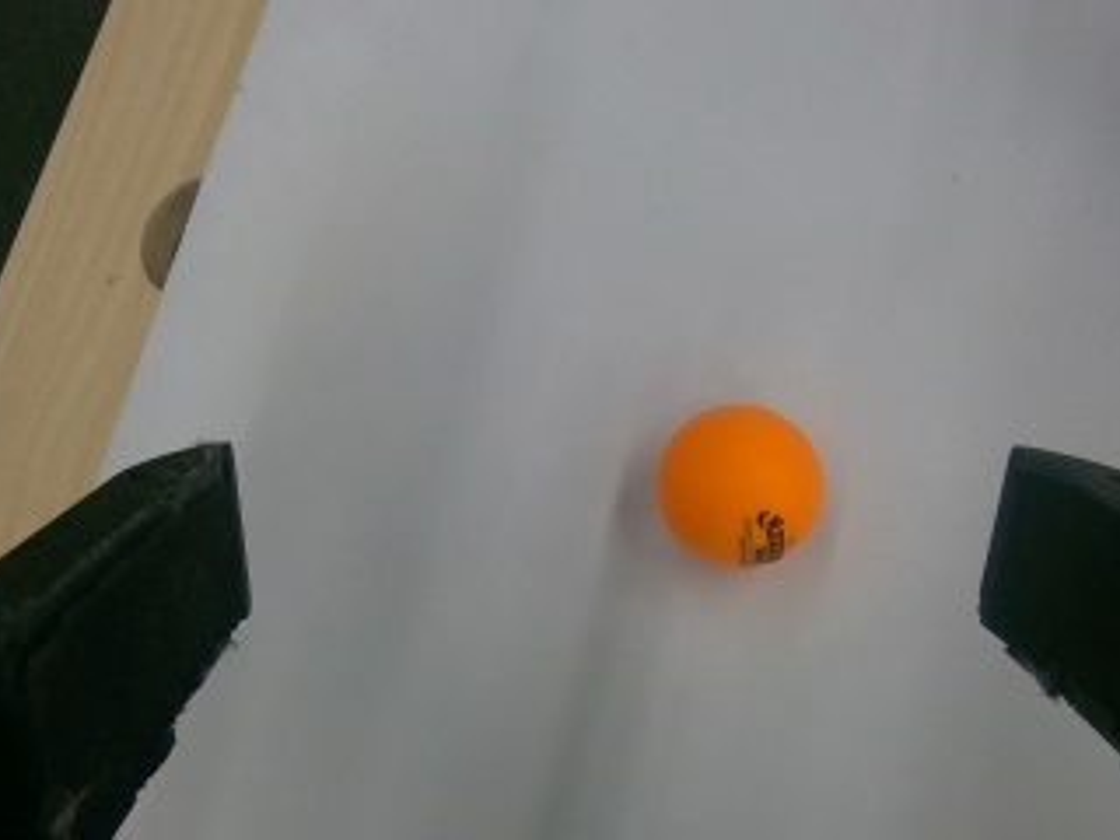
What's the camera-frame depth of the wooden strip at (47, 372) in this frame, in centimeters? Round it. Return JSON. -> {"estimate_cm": 29}
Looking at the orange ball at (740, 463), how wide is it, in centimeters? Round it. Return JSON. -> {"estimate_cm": 4}
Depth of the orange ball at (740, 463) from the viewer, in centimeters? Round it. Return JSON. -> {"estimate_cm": 17}
